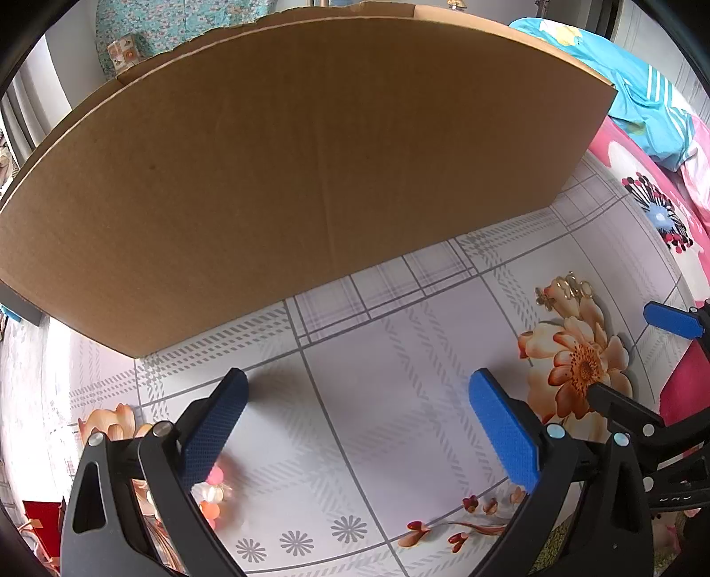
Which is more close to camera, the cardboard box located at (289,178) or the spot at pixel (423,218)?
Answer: cardboard box located at (289,178)
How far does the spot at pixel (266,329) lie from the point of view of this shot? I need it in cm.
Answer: 12.5
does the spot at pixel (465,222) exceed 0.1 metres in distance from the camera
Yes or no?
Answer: Yes
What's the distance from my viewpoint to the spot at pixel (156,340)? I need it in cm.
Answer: 10.8
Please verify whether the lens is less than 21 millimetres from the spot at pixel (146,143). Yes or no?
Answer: No
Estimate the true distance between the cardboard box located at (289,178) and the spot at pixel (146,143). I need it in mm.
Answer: 40
